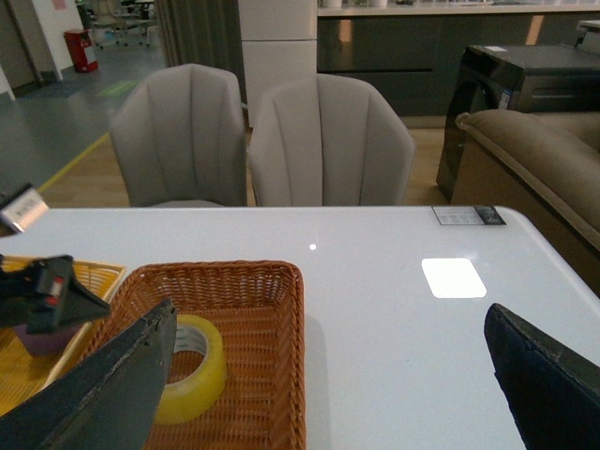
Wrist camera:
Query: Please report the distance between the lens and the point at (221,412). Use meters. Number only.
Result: 0.413
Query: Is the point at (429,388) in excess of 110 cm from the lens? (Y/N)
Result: N
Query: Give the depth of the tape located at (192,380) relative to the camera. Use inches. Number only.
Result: 15.1
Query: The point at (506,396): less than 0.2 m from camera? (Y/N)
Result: Y
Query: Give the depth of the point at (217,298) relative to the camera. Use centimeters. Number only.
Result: 54.2
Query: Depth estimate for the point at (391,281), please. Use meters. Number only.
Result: 0.628
